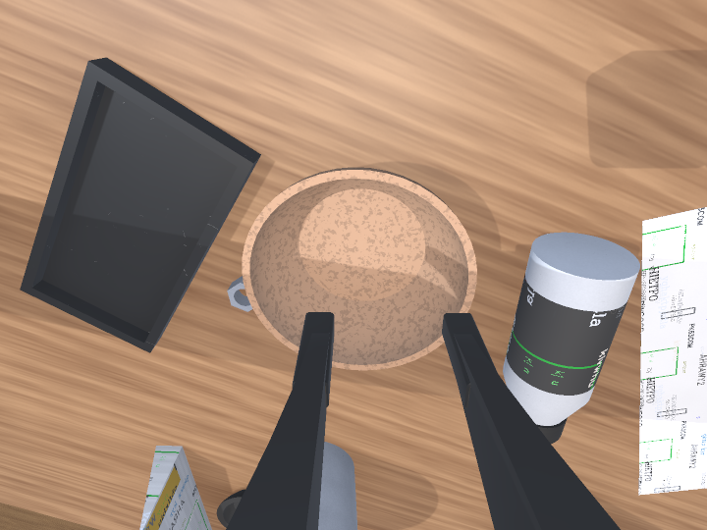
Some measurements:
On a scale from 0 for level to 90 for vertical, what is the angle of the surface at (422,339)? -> 76 deg
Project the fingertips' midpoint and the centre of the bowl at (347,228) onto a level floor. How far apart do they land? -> 0.9 inches
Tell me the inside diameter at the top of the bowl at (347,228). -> 3.6 inches
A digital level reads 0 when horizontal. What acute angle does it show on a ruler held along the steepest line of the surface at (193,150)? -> 0 deg
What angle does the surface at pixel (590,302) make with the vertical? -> 84 deg
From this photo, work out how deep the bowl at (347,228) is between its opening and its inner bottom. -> 1.2 inches
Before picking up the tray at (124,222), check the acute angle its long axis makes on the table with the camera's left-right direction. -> 57 deg
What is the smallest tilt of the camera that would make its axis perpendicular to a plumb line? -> 60 deg
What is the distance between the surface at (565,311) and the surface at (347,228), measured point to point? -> 4.0 inches
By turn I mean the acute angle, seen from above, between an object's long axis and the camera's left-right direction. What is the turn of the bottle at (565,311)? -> 90 deg
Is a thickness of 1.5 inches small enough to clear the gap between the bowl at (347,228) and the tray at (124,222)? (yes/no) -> no
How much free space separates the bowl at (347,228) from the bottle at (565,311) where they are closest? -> 1.1 inches
